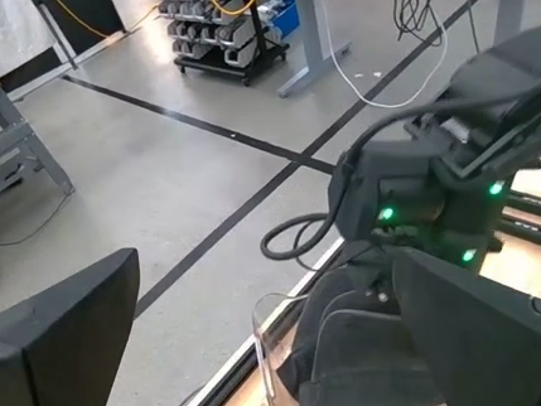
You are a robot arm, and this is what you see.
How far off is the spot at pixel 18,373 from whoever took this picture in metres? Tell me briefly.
Depth: 0.05 m.

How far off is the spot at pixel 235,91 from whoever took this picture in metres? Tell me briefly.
Depth: 3.13 m.

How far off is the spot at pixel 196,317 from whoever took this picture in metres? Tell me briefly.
Depth: 1.73 m.

